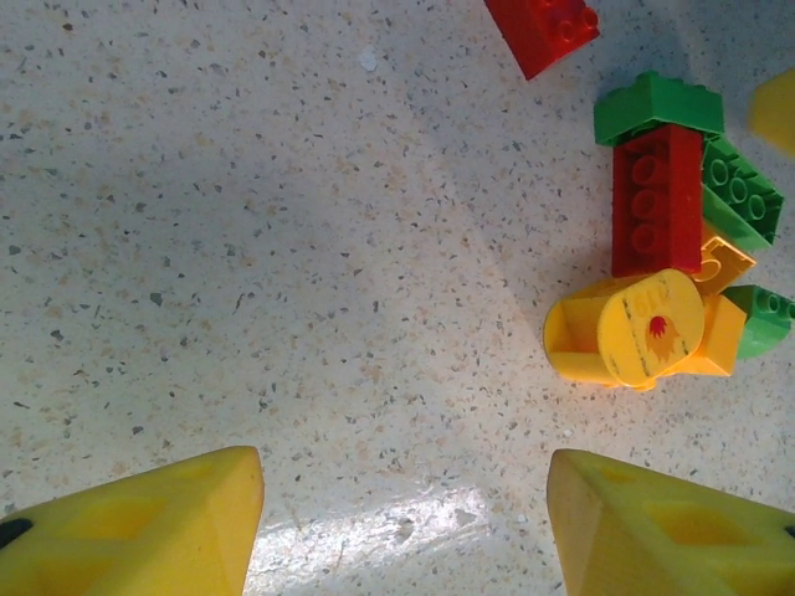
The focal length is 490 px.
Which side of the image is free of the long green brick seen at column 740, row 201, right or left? left
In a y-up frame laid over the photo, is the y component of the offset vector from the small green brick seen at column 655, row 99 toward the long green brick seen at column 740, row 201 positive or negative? negative
